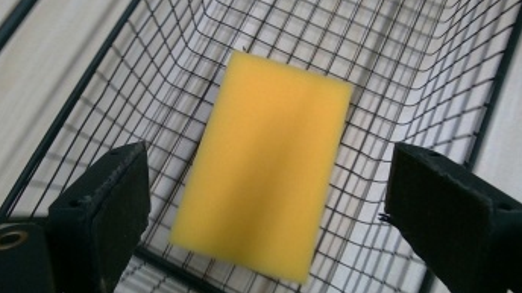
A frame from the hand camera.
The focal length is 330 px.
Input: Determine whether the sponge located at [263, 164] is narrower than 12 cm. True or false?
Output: True.
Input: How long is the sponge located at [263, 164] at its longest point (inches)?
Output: Probably 3.9 in.
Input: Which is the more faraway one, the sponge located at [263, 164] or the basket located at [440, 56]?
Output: I think the basket.
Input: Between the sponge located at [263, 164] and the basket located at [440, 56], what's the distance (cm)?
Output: They're about 14.7 cm apart.
